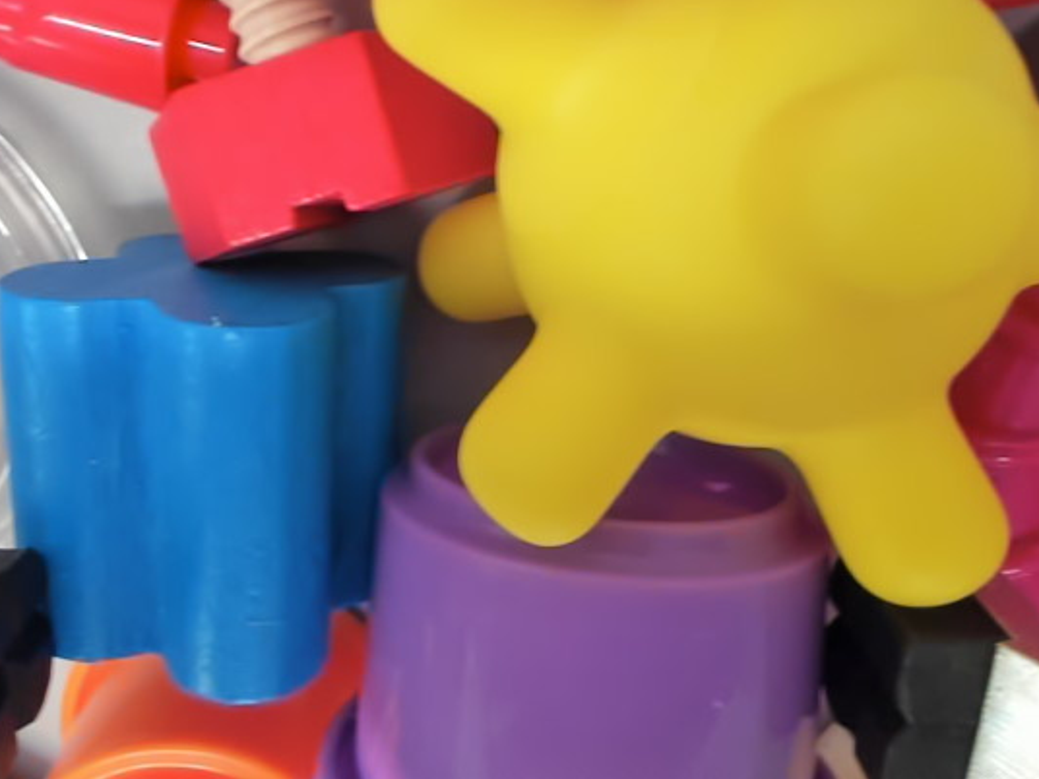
[request] If I push the red block at column 301, row 138 from its left side, will it move away from the centre or toward the centre of the photo?
a: away from the centre b: toward the centre
[reply] b
[request] From the camera's view, to catch the blue lobed block at column 202, row 413 before it topples sideways into the yellow toy, put the support on its left or right side?
a: right b: left
[reply] a
[request] To make the red block at column 301, row 138 bump the purple round cup by a sideways shove, should the shove go leftward or rightward, as the camera sees it?
a: leftward b: rightward
[reply] b
[request] Would tapping the yellow toy from the right move it closer to the middle of the image?
a: no b: yes
[reply] b
[request] From the camera's view, does putting your hand on the left side of the purple round cup and pushing move the purple round cup toward the blue lobed block at column 202, row 413?
a: yes b: no
[reply] b
